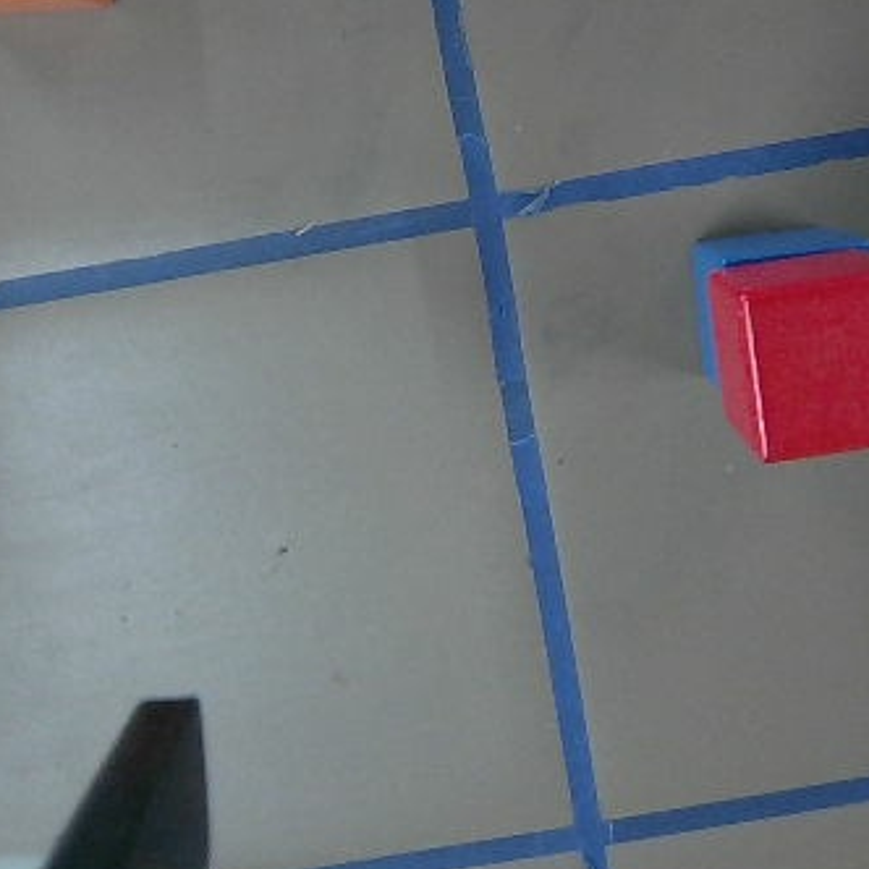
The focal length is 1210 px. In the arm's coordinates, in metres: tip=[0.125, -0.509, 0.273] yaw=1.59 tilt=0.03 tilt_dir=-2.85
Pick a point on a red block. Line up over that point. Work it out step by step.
Red block: at (817, 333)
Where the gripper would land: (519, 391)
Error right in the picture ~ 0.081 m
Error up in the picture ~ 0.031 m
Picture right, in the arm's axes = (cos(yaw), sin(yaw)) = (cos(1.59), sin(1.59)) = (-0.019, 1.000)
Picture up, in the arm's axes = (-sin(yaw), cos(yaw)) = (-1.000, -0.019)
Move = error right * picture right + error up * picture up = 0.081 * (-0.019, 1.000) + 0.031 * (-1.000, -0.019) = (-0.033, 0.080) m
New position = tip + move = (0.125, -0.509) + (-0.033, 0.080) = (0.092, -0.429) m
Length of the move = sqrt((-0.033)**2 + 0.080**2) = 0.087 m
Lined up before the move (within 0.02 m)? 0.087 >= 0.02, so no
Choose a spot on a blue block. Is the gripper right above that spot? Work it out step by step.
Blue block: at (765, 247)
Where the gripper would land: (519, 391)
Error right in the picture ~ 0.080 m
Error up in the picture ~ 0.052 m
Picture right, in the arm's axes = (cos(yaw), sin(yaw)) = (cos(1.59), sin(1.59)) = (-0.019, 1.000)
Picture up, in the arm's axes = (-sin(yaw), cos(yaw)) = (-1.000, -0.019)
Move = error right * picture right + error up * picture up = 0.080 * (-0.019, 1.000) + 0.052 * (-1.000, -0.019) = (-0.054, 0.079) m
New position = tip + move = (0.125, -0.509) + (-0.054, 0.079) = (0.071, -0.430) m
Length of the move = sqrt((-0.054)**2 + 0.079**2) = 0.096 m
Lined up (within 0.02 m)? 0.096 >= 0.02, so no
